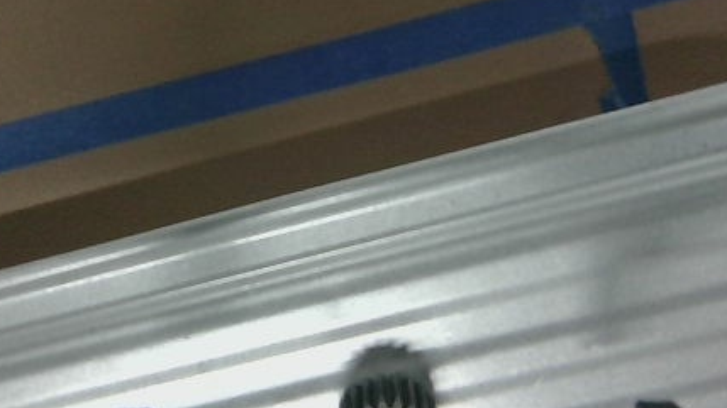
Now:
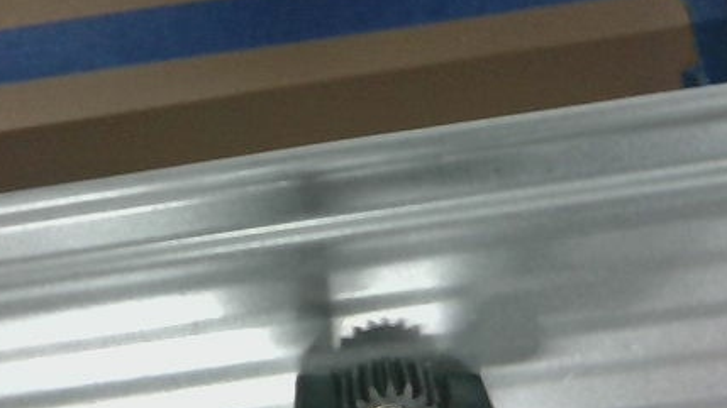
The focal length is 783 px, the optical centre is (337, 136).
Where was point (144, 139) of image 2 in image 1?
[140, 204]
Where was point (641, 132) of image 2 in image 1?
[571, 154]
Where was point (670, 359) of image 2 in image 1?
[627, 354]
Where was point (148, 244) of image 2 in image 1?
[152, 296]
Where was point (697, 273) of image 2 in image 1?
[640, 274]
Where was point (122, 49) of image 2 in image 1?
[113, 129]
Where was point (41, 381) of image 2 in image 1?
out of view
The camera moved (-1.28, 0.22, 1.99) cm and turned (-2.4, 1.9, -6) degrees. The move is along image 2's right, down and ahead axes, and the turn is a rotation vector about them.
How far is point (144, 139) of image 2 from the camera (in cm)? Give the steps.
Match in image 1: (140, 204)
Lens distortion: small
With the camera's turn undone = (140, 204) rotated by (2.4, -1.9, 6) degrees = (108, 149)
Disparity in x = 108 − 144 = -36 px
Pixels from centre = 108 − 337 = -229 px
Depth = (focal length × move right − pixels from centre × move ahead) / disparity = (783 × (-1.28) − (-229) × 1.99) / (-36) = (-1002.24 − (-455.71)) / (-36) = -546.53 / (-36) = 15.2 cm
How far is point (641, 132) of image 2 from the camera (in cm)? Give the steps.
Match in image 1: (571, 154)
Lens distortion: small
With the camera's turn undone = (571, 154) rotated by (2.4, -1.9, 6) degrees = (541, 144)
Disparity in x = 541 − 641 = -100 px
Pixels from centre = 541 − 337 = 204 px
Depth = (focal length × move right − pixels from centre × move ahead) / disparity = (783 × (-1.28) − 204 × 1.99) / (-100) = (-1002.24 − 405.96) / (-100) = -1408.2 / (-100) = 14.1 cm
